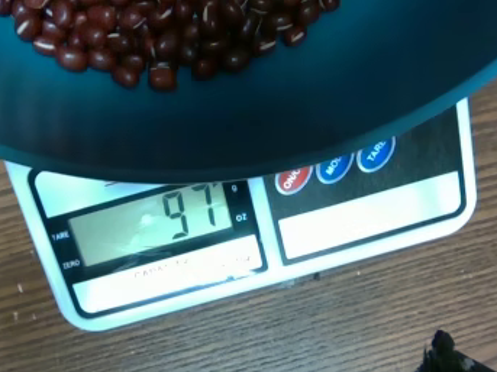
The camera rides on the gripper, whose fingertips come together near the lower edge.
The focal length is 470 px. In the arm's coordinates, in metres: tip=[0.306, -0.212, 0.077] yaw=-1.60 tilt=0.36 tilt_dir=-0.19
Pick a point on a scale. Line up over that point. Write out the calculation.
Scale: pixel (152, 248)
Going straight down, the gripper lands at: (190, 281)
Error right in the image ~ -0.012 m
Error up in the image ~ 0.013 m
Image right, in the arm's axes = (cos(yaw), sin(yaw)) = (cos(-1.60), sin(-1.60)) = (-0.029, -1.000)
Image up, in the arm's axes = (-sin(yaw), cos(yaw)) = (1.000, -0.029)
Move = error right * image right + error up * image up = -0.012 * (-0.029, -1.000) + 0.013 * (1.000, -0.029) = (0.013, 0.012) m
New position = tip + move = (0.306, -0.212) + (0.013, 0.012) = (0.319, -0.200) m
Distance to move = sqrt(0.013**2 + 0.012**2) = 0.018 m
Lined up to begin with (within 0.02 m)? 0.018 < 0.02, so yes
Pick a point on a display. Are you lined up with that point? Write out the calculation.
Display: pixel (168, 217)
Going straight down, the gripper lands at: (190, 281)
Error right in the image ~ -0.007 m
Error up in the image ~ 0.023 m
Image right, in the arm's axes = (cos(yaw), sin(yaw)) = (cos(-1.60), sin(-1.60)) = (-0.029, -1.000)
Image up, in the arm's axes = (-sin(yaw), cos(yaw)) = (1.000, -0.029)
Move = error right * image right + error up * image up = -0.007 * (-0.029, -1.000) + 0.023 * (1.000, -0.029) = (0.023, 0.006) m
New position = tip + move = (0.306, -0.212) + (0.023, 0.006) = (0.329, -0.206) m
Distance to move = sqrt(0.023**2 + 0.006**2) = 0.024 m
Lined up (within 0.02 m)? 0.024 >= 0.02, so no
